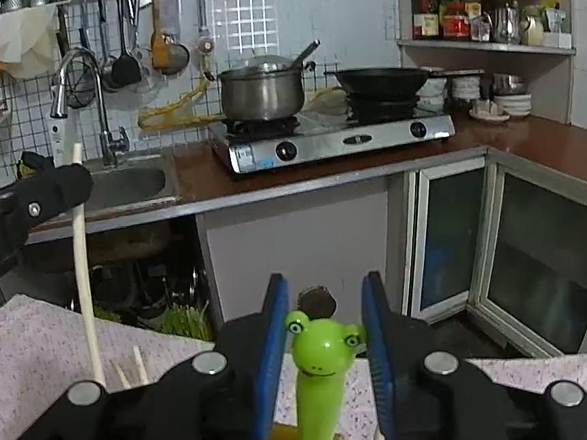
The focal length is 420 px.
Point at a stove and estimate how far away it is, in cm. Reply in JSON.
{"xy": [315, 138], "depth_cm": 112.1}
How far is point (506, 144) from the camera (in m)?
1.31
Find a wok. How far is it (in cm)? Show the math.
Location: (376, 83)
Opposite edges: (339, 84), (424, 84)
Apparent size = 424 - 339 = 85 px
Real size ≈ 27.5 cm
Depth = focal length * real size / apparent size = 420 * 27.5 / 85 = 135.9 cm
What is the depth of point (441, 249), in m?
1.37
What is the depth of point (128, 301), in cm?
120.8
